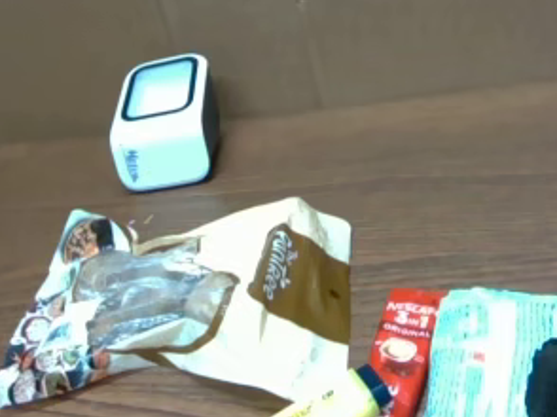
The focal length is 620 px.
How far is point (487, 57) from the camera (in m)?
0.58
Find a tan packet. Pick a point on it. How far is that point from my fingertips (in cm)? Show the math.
Where the fingertips would meet: at (235, 367), depth ≈ 9.5 cm
Tan packet: at (215, 302), depth ≈ 35.1 cm
Forward = object depth − fingertip depth = 35.1 − 9.5 = 25.6 cm
Right of the fingertips ≈ -1.2 cm
Down from the fingertips ≈ 5.7 cm
Distance = √(forward² + right² + down²) = √(25.6² + (-1.2)² + 5.7²) = 26.3 cm
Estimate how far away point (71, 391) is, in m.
0.37
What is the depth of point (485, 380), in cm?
27.0
